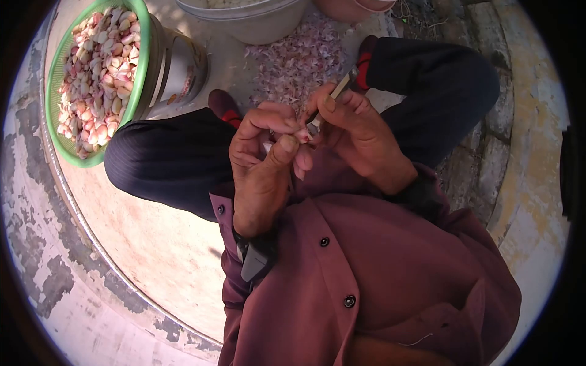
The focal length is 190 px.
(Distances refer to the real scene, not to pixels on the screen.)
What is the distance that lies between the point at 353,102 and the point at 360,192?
0.140m

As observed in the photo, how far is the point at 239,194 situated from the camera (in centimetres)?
19.6

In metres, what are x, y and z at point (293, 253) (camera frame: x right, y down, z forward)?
(0.001, 0.088, 0.223)

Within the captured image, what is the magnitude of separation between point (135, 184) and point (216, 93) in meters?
0.471

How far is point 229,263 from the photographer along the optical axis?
0.257 metres

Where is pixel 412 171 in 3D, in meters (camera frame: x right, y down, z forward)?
(0.152, -0.013, 0.205)

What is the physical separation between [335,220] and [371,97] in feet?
1.966

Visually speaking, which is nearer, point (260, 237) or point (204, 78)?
point (260, 237)

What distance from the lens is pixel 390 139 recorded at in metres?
0.176

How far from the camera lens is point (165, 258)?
97.1 centimetres

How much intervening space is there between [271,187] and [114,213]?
1.295 metres

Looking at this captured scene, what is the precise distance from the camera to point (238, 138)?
0.576ft

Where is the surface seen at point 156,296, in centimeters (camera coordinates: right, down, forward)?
(-141.6, 121.8, 130.9)

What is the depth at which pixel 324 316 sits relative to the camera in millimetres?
142

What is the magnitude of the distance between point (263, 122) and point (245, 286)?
243 millimetres

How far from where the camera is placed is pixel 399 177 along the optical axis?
204 mm

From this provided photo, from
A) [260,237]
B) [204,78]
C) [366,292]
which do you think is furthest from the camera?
[204,78]

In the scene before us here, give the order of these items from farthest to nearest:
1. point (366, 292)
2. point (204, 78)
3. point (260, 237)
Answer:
point (204, 78), point (260, 237), point (366, 292)

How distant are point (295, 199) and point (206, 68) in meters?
0.532

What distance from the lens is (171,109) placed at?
56.2 cm

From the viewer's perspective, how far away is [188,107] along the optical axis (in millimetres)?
579
